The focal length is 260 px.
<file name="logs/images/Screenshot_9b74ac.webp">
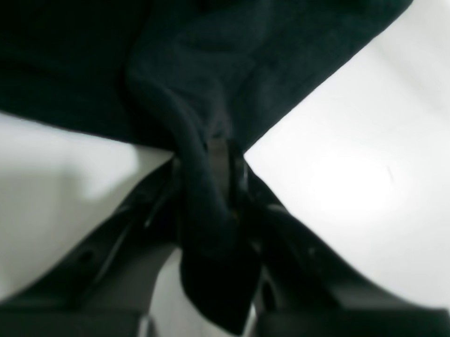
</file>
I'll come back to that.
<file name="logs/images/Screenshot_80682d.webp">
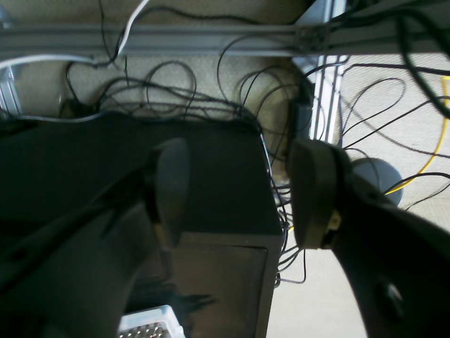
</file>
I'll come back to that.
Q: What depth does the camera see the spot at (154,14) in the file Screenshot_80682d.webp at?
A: 19.6 inches
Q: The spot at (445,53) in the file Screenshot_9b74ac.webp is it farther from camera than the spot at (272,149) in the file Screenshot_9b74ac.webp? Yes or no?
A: Yes
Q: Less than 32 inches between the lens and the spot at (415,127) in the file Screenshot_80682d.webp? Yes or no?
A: Yes
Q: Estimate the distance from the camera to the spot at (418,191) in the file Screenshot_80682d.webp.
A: 22.5 inches
